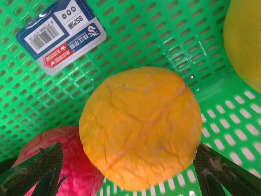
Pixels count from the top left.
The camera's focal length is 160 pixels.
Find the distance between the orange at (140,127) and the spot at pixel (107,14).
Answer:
around 76 millimetres
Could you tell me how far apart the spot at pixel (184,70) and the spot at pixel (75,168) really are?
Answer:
around 105 millimetres
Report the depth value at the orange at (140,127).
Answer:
around 79 millimetres
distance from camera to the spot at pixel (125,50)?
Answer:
around 117 millimetres
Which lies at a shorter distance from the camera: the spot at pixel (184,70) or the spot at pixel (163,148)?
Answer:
the spot at pixel (163,148)
